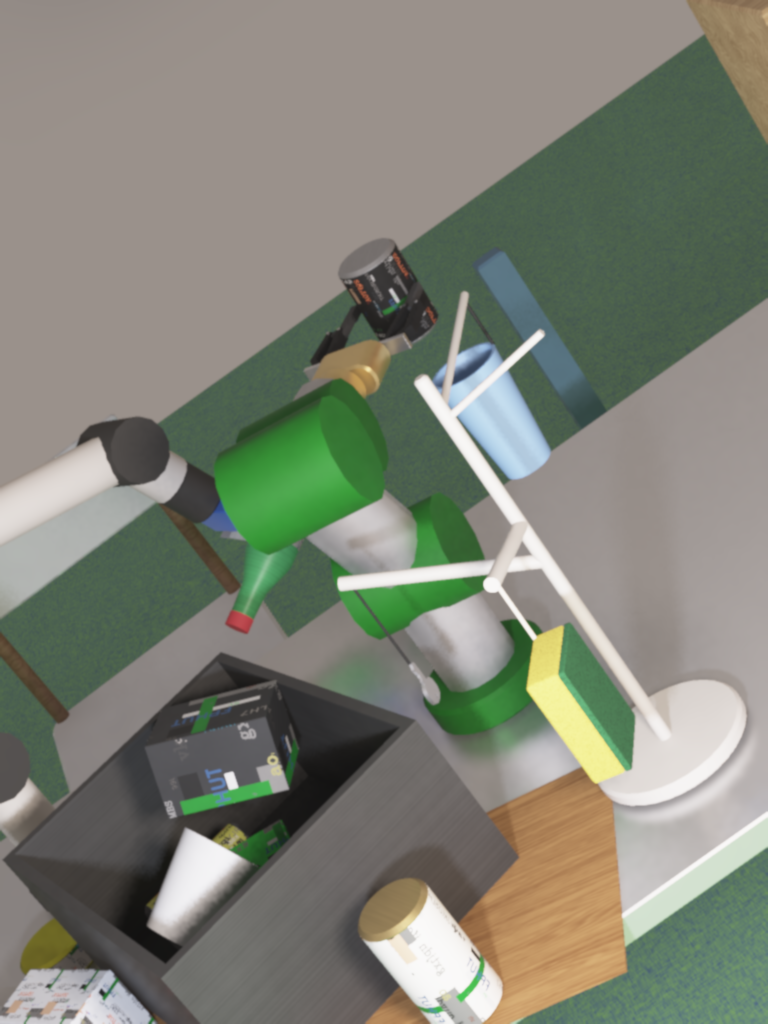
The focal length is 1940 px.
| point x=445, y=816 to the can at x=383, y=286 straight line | 2 feet |
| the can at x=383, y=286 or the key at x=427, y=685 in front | the key |
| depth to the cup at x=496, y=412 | 6 feet |
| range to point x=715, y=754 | 5 feet |
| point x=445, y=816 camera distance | 5 feet |
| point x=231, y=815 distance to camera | 7 feet |
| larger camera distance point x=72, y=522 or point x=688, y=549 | point x=72, y=522 |
